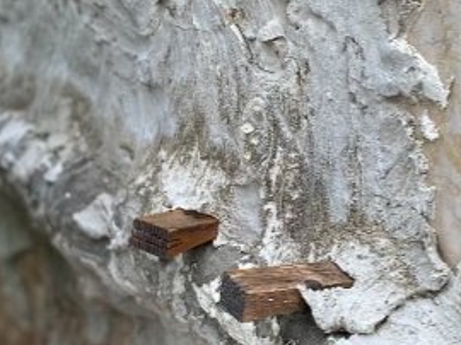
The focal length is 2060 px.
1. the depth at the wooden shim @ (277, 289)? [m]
approximately 1.29 m
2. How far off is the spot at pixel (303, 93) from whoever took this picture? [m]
approximately 1.38 m
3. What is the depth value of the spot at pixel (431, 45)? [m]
approximately 1.28 m
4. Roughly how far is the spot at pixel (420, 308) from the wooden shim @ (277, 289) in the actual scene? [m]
approximately 0.09 m
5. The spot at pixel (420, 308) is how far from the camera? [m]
approximately 1.31 m
